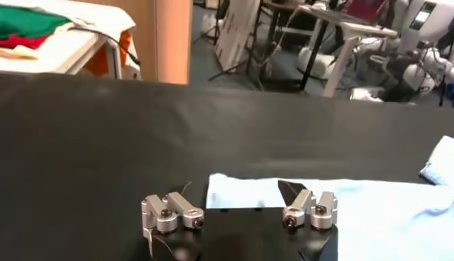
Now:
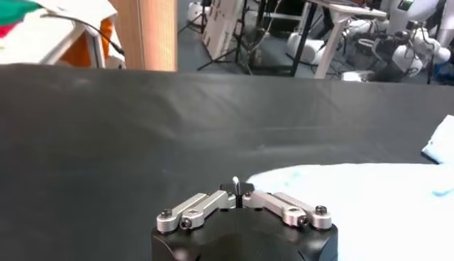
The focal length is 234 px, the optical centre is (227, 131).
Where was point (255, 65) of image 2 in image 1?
[266, 78]
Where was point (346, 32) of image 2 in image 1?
[357, 49]
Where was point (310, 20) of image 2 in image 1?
[321, 35]
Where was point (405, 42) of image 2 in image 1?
[416, 61]
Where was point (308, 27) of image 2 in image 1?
[319, 42]
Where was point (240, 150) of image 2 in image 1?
[245, 162]
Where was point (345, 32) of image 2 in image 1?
[355, 49]
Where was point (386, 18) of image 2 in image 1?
[398, 37]
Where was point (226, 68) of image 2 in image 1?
[237, 80]
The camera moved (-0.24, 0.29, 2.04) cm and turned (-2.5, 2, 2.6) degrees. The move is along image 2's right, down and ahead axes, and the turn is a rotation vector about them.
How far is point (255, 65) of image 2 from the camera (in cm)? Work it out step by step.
Same point in image 1: (266, 78)
Lens distortion: small
Corrected for the turn = (266, 78) rotated by (2.5, -2, -2.6) degrees = (255, 66)
Disparity in y = 66 - 65 = 1 px, too small to triangulate
Depth by eye ~ 245.6 cm
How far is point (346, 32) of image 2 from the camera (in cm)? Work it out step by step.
Same point in image 1: (357, 49)
Lens distortion: small
Corrected for the turn = (357, 49) rotated by (2.5, -2, -2.6) degrees = (345, 33)
Disparity in x = 345 - 346 = -1 px, too small to triangulate
Depth by eye ~ 178.4 cm
